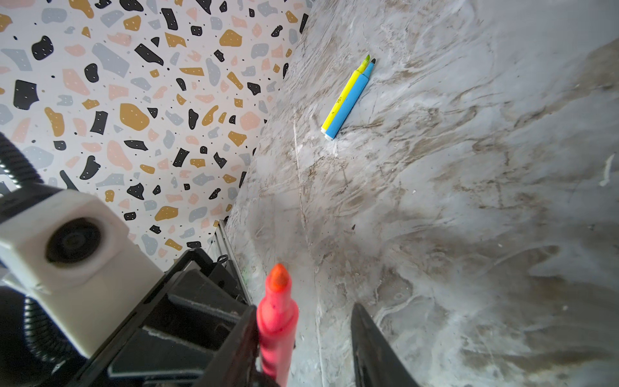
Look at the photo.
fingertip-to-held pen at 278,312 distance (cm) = 3
